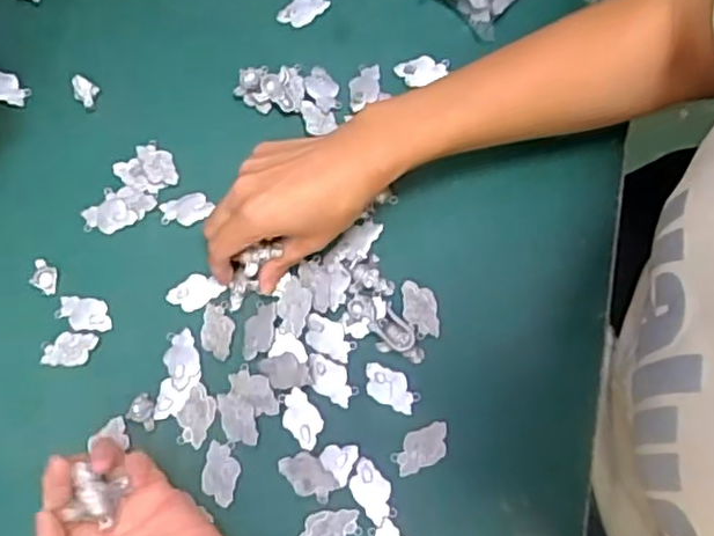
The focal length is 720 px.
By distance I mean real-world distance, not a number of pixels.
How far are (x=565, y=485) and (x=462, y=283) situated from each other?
0.453ft

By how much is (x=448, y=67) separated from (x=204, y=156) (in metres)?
0.185

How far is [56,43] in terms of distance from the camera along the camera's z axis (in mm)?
544

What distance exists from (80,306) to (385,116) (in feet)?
0.787

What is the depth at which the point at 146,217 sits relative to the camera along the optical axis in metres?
0.499

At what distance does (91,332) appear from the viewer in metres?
0.476

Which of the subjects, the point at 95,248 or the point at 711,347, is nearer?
the point at 711,347

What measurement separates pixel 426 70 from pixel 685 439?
0.325 metres

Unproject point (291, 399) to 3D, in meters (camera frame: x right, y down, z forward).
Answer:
(-0.042, 0.083, 0.453)

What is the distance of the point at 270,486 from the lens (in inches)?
17.30

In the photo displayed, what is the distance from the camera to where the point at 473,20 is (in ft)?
1.712

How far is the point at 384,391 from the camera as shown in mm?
451

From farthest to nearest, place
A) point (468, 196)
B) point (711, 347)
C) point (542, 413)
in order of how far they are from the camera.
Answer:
point (468, 196)
point (542, 413)
point (711, 347)

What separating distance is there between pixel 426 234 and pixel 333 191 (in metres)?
0.086

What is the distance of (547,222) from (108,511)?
0.318 meters

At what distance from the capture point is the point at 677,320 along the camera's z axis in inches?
11.69

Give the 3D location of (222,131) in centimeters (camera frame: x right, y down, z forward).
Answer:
(-9.7, -9.8, 51.8)

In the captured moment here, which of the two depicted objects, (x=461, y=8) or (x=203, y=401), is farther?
(x=461, y=8)

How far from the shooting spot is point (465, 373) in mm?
451

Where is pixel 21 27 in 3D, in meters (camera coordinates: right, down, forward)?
(-0.258, -0.185, 0.553)

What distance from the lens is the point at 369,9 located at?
1.772 ft

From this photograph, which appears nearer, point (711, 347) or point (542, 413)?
point (711, 347)

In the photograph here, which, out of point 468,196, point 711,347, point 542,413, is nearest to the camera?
point 711,347
